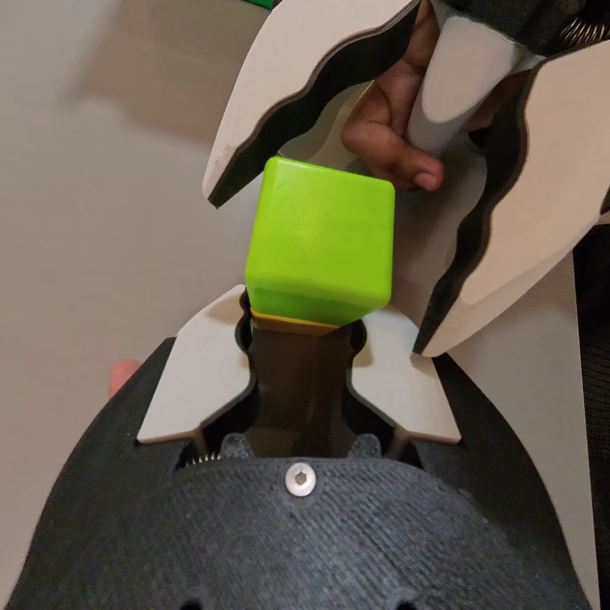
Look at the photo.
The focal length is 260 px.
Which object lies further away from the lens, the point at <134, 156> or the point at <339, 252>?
The point at <134, 156> is more distant.
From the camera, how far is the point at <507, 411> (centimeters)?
The depth is 15.9 cm.
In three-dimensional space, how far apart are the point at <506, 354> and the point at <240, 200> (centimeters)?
20.0 cm
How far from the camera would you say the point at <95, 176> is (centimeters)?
It's 15.1 cm away.
